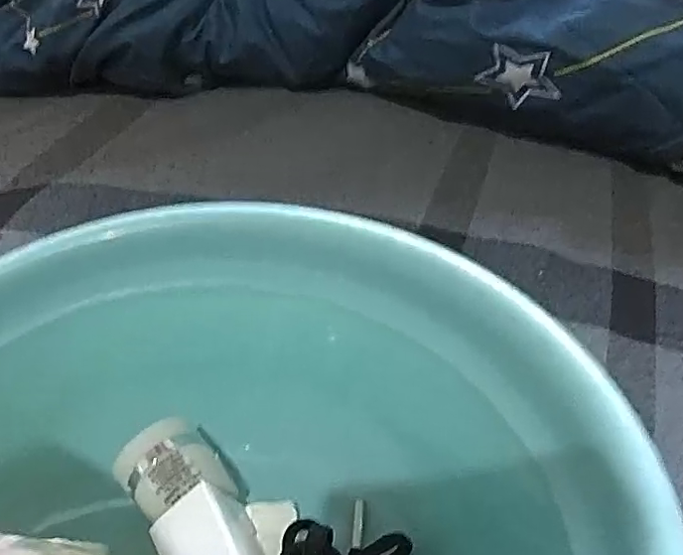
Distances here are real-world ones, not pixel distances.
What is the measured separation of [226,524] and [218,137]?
329mm

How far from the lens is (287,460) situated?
0.226 meters

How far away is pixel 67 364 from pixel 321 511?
113 millimetres

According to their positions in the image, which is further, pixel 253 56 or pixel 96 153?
pixel 253 56

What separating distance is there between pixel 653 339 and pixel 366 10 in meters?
0.300

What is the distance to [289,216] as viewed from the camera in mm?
211

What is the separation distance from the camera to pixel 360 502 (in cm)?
21.3

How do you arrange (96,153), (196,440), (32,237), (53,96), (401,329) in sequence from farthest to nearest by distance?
(53,96), (96,153), (32,237), (196,440), (401,329)

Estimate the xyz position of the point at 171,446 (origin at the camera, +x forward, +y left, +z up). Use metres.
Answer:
(0.210, 0.062, -0.060)

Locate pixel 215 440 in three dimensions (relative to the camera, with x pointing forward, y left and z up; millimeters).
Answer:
(230, 49, -63)

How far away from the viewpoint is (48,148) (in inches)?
18.33

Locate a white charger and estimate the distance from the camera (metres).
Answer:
(205, 548), 0.178 metres

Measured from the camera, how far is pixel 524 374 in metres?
0.166

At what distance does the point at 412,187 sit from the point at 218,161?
135 millimetres

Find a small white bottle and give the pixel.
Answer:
(166, 464)

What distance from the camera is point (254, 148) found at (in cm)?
43.4

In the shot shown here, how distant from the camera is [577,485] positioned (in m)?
0.143

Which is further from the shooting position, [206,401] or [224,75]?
[224,75]

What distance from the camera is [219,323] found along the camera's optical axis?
0.222 m
